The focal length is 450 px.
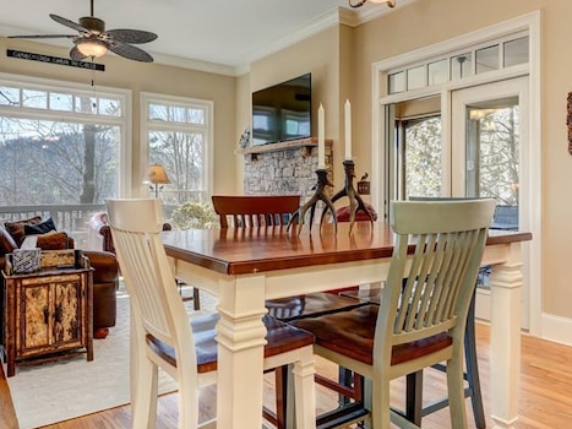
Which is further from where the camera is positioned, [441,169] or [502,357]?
[441,169]

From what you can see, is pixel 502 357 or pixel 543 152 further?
pixel 543 152

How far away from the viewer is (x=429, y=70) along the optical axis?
401cm

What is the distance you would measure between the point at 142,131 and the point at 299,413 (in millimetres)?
5333

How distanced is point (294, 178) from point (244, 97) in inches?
82.9

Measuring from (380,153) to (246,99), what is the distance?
2.88 meters

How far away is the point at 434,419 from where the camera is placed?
6.78 feet

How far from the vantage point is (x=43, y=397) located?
233 cm

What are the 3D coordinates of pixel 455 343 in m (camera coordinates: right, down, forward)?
(0.57, 0.43, 1.52)

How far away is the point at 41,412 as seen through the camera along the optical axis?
7.12 ft

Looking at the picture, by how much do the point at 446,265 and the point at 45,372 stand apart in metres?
2.40

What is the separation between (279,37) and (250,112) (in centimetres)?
145

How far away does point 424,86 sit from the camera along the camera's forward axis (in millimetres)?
4038

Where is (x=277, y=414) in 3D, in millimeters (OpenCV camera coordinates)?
(-31, 730, 1681)

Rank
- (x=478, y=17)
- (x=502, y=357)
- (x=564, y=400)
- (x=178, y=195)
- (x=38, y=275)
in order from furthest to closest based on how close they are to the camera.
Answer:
(x=178, y=195) > (x=478, y=17) > (x=38, y=275) > (x=564, y=400) > (x=502, y=357)

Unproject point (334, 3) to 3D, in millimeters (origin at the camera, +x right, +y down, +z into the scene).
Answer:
(480, -2072, 4333)

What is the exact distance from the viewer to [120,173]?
5934 millimetres

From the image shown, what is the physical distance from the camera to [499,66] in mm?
3425

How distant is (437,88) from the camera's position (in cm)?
389

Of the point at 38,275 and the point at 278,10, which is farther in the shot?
the point at 278,10

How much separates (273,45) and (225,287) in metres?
4.91

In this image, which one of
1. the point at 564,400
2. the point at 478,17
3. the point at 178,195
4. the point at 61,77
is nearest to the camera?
the point at 564,400

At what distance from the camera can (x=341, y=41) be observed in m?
4.59
